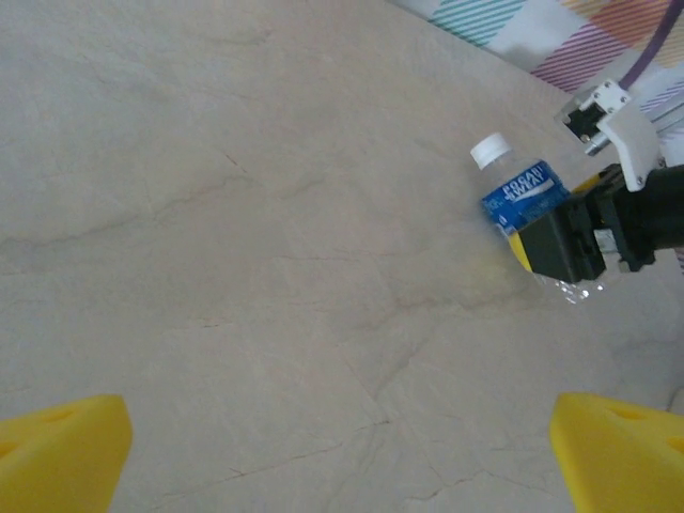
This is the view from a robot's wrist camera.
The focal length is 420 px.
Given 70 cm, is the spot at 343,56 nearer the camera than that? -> Yes
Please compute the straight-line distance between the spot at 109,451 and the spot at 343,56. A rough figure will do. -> 37 cm
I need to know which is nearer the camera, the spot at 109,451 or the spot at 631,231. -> The spot at 109,451
